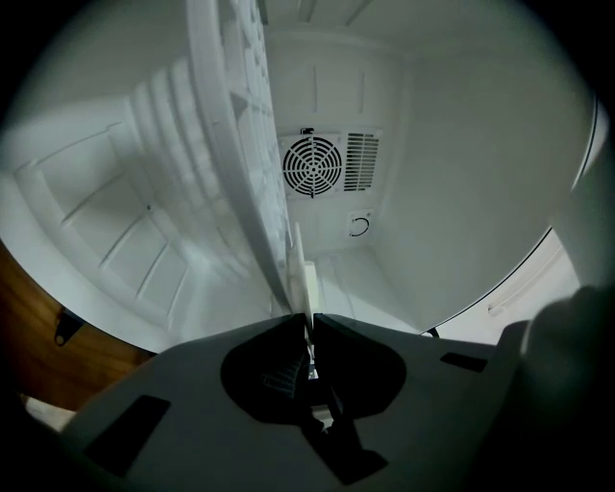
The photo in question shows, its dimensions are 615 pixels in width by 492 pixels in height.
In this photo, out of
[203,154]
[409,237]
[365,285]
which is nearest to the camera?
[203,154]

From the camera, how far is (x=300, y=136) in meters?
0.155

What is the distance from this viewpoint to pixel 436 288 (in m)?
0.155

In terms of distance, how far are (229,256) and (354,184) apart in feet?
0.889

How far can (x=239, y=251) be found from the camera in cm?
27.4

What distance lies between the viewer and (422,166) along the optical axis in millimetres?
144

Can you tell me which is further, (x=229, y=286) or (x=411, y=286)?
(x=229, y=286)

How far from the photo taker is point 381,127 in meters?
0.155

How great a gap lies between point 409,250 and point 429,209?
0.071m

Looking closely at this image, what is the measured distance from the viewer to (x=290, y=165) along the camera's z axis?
6.94 inches

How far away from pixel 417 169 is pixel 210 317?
391 millimetres

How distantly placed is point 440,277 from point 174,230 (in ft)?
1.347

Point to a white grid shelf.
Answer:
(240, 144)

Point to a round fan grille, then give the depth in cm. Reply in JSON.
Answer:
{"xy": [312, 164], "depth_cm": 18.1}

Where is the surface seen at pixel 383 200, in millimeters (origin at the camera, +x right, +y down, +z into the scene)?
(134, -79, 236)

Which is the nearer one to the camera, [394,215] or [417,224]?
[417,224]

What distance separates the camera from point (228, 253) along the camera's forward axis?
271 millimetres

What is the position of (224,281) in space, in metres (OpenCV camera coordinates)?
(-0.166, 0.072, 0.259)

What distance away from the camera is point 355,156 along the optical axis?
0.597ft
